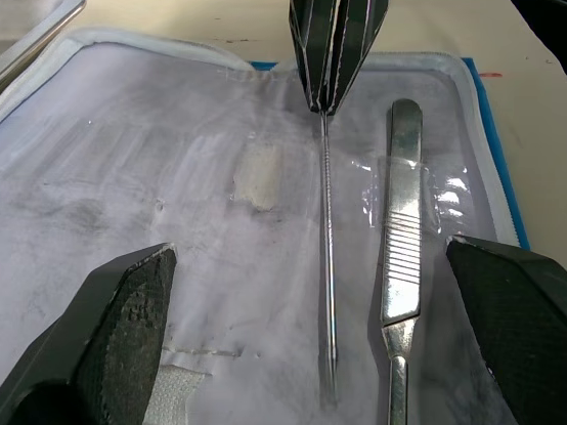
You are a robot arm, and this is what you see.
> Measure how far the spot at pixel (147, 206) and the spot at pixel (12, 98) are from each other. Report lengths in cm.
approx. 9.4 centimetres
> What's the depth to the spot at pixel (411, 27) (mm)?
approx. 209 millimetres
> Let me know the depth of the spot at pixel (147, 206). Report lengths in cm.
approx. 12.1 centimetres
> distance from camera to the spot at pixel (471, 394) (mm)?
approx. 79 millimetres
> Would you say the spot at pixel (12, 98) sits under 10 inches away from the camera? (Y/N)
Y
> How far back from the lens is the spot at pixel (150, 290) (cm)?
approx. 8.5 centimetres
